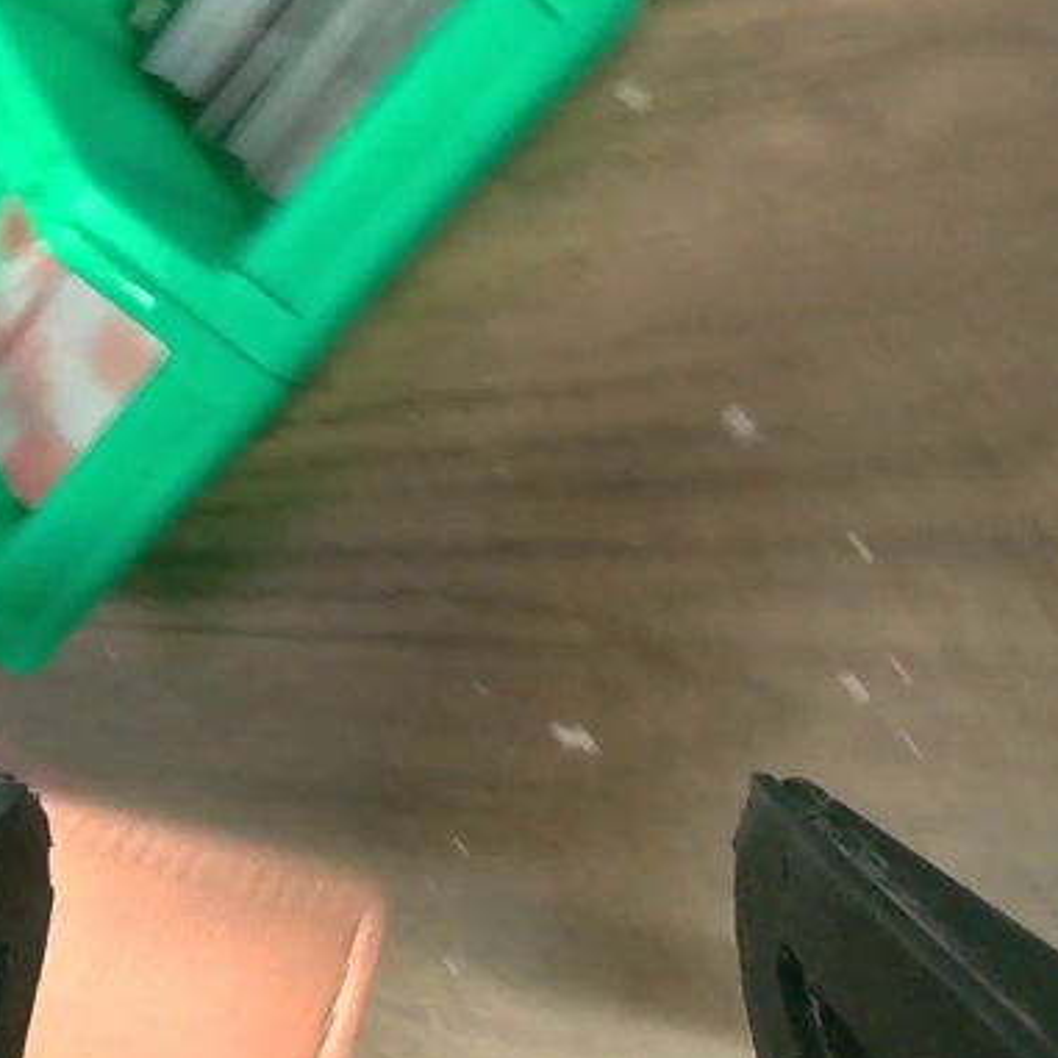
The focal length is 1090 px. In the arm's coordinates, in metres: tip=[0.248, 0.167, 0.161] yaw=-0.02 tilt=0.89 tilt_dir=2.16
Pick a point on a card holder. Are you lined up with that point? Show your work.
Card holder: at (187, 981)
Spot straight below the gripper: (825, 782)
Error right in the picture ≈ -0.082 m
Error up in the picture ≈ -0.031 m
Picture right, in the arm's axes = (cos(yaw), sin(yaw)) = (cos(-0.02), sin(-0.02)) = (1.000, -0.020)
Picture up, in the arm's axes = (-sin(yaw), cos(yaw)) = (0.020, 1.000)
Move = error right × picture right + error up × picture up = -0.082 × (1.000, -0.020) + (-0.031) × (0.020, 1.000) = (-0.083, -0.029) m
New position = tip + move = (0.248, 0.167) + (-0.083, -0.029) = (0.165, 0.138) m
Distance to move = √((-0.083)² + (-0.029)²) = 0.088 m
Lined up (within 0.02 m)? 0.088 ≥ 0.02, so no
